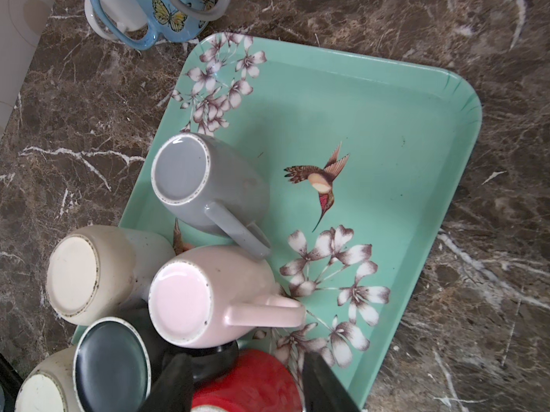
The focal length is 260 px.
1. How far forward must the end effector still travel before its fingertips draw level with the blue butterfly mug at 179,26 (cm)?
~32.2 cm
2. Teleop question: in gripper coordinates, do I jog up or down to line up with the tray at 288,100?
up
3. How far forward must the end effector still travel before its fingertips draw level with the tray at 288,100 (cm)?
~24.3 cm
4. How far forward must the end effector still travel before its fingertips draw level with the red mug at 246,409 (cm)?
~4.1 cm
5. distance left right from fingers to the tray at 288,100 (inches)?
1.7 in to the right
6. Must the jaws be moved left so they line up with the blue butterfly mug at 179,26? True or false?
true
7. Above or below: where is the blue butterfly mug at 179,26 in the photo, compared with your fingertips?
above
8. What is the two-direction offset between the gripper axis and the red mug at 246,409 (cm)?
0.1 cm to the left / 9.6 cm down
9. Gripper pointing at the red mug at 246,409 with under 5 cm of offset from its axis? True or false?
false
